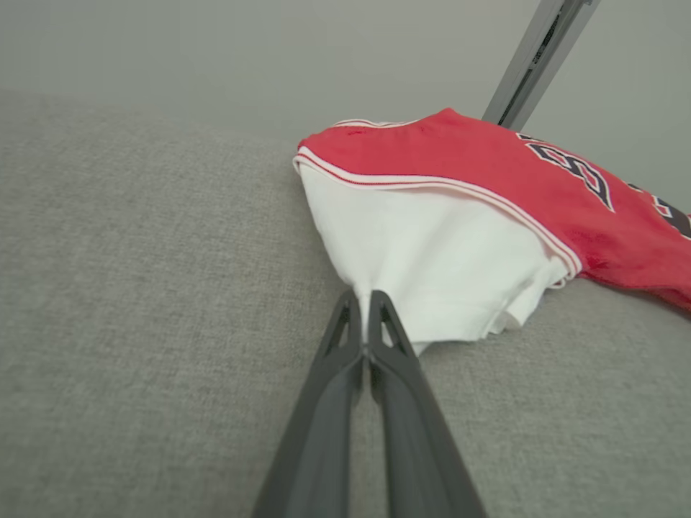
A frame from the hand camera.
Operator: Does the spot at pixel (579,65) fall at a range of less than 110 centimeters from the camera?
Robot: yes
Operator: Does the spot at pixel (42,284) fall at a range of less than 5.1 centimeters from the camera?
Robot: no
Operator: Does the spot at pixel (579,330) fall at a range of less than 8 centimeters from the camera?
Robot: no
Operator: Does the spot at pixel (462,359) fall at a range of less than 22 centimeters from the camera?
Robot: yes
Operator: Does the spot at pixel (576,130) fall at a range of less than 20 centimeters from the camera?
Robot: no
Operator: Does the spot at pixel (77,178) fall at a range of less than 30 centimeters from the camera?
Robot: yes
